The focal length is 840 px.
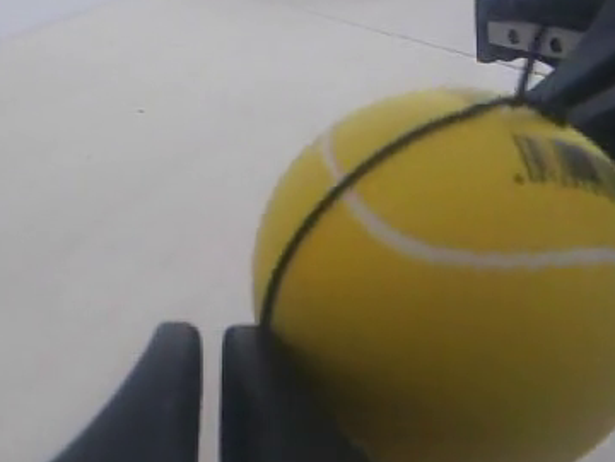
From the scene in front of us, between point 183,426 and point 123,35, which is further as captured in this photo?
point 123,35

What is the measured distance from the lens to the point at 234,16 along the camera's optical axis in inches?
30.87

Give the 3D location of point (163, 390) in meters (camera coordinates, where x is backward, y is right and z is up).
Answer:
(-0.095, -0.016, -0.018)

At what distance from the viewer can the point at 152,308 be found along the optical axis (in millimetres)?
418

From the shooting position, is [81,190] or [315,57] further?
[315,57]

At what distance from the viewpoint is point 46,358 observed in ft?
1.25

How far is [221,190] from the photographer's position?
0.52 m

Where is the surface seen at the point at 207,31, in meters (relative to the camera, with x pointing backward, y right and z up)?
(-0.744, -0.089, 0.179)

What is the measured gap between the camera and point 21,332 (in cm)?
39.3

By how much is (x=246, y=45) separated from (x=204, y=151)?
0.20m

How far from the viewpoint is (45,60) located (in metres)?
0.66

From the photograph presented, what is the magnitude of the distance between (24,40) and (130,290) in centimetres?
35.3

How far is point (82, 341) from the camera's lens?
1.289 ft

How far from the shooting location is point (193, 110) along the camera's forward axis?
607mm

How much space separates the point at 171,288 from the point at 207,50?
1.077 ft

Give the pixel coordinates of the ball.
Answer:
(467, 290)

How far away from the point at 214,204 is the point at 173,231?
0.04 metres

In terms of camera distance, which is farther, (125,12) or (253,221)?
(125,12)
